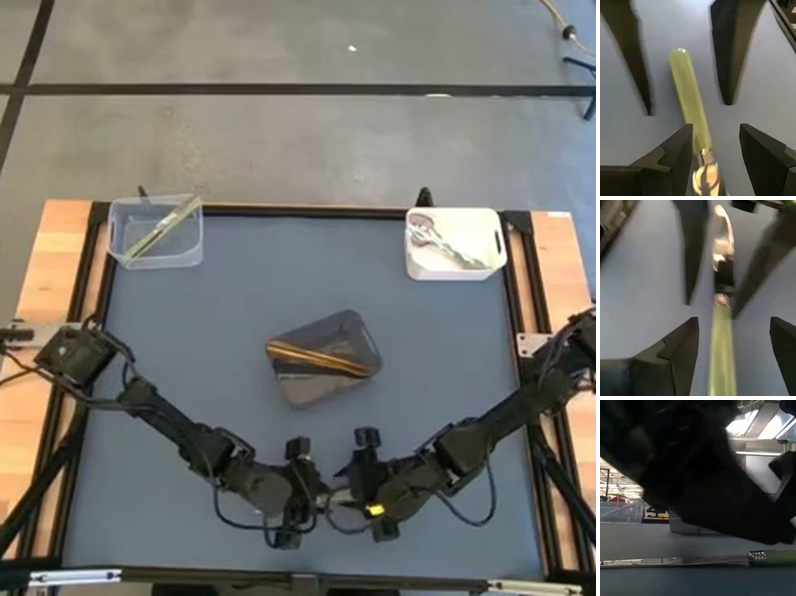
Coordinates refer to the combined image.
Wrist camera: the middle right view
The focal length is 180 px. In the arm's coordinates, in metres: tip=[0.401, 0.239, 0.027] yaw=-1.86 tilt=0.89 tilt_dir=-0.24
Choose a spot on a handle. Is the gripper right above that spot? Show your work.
Handle: pixel (722, 338)
Where the gripper would land: (733, 340)
Gap right in the image ≈ -0.008 m
Gap up in the image ≈ 0.001 m
Image right, in the arm's axes = (cos(yaw), sin(yaw)) = (cos(-1.86), sin(-1.86)) = (-0.285, -0.958)
Image up, in the arm's axes = (-sin(yaw), cos(yaw)) = (0.958, -0.285)
Move = gap right × image right + gap up × image up = -0.008 × (-0.285, -0.958) + 0.001 × (0.958, -0.285) = (0.003, 0.007) m
New position = tip + move = (0.401, 0.239) + (0.003, 0.007) = (0.404, 0.246) m
Distance to move = √(0.003² + 0.007²) = 0.008 m
Lined up (within 0.02 m)? 0.008 < 0.02, so yes
